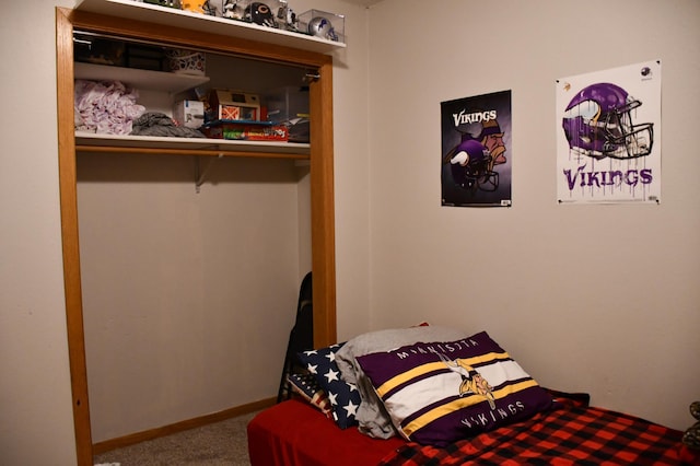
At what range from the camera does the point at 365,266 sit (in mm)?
3256

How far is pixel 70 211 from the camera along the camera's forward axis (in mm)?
2273

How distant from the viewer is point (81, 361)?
7.62 ft

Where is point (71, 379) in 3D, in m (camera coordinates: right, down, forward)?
(-1.11, 0.58, 2.30)

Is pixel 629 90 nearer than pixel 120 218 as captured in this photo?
Yes

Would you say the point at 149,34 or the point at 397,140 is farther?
the point at 397,140

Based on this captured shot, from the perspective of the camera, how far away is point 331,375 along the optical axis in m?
2.37

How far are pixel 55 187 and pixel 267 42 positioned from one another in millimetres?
1160

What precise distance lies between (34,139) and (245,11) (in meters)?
1.01

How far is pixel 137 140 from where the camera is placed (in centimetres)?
275

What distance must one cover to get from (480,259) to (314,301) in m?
0.96

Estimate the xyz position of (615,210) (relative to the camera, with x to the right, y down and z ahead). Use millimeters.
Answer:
(1003, -85, 2174)

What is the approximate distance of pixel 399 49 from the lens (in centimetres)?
304

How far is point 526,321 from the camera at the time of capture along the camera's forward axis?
2.52 m

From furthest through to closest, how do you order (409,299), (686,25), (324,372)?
1. (409,299)
2. (324,372)
3. (686,25)

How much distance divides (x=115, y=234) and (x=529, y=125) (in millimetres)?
2230

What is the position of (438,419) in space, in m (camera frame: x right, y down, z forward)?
(0.31, 0.65, 2.02)

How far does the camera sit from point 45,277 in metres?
2.25

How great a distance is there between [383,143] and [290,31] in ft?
2.66

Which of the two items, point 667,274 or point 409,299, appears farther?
point 409,299

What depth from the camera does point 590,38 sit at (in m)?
2.23

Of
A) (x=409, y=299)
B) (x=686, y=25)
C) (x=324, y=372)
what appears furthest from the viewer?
(x=409, y=299)

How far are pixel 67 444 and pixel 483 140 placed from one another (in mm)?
2192
